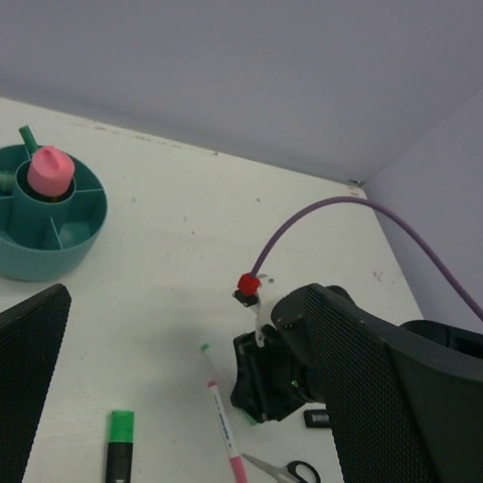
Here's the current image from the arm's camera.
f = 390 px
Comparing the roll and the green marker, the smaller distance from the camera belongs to the roll.
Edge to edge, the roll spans 1.6 in.
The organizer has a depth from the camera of 16.0 in.
